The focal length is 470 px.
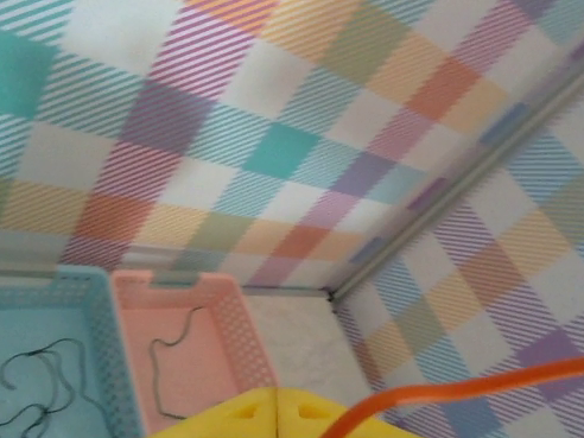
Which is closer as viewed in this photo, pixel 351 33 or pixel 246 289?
pixel 351 33

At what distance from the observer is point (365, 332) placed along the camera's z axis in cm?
100.5

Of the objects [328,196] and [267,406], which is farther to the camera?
[328,196]

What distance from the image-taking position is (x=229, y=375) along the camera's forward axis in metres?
0.71

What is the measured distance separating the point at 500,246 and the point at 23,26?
760 mm

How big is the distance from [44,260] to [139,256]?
0.438 feet

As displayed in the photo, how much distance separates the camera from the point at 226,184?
25.91 inches

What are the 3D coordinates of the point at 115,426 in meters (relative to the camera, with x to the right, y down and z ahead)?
(-0.209, 0.246, 0.533)

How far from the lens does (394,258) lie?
0.97m

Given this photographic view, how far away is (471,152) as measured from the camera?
834 mm

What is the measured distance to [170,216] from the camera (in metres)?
0.67

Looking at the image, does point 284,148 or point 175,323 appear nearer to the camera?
point 284,148

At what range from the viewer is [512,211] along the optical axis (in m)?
0.81

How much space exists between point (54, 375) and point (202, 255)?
0.954ft

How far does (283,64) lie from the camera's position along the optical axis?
539 mm

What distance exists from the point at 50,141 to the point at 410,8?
0.43 m

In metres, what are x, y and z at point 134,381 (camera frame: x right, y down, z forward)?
(-0.182, 0.188, 0.524)

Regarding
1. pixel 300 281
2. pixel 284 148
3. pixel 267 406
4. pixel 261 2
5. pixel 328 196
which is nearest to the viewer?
pixel 267 406

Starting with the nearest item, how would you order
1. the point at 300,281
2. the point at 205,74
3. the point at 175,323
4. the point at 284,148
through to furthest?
the point at 205,74, the point at 284,148, the point at 175,323, the point at 300,281

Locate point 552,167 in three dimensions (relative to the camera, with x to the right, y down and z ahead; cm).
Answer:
(42.4, -8.3, 77.4)

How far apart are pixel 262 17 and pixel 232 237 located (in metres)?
0.37

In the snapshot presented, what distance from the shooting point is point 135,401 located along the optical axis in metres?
0.51

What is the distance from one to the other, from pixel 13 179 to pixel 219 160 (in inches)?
9.60
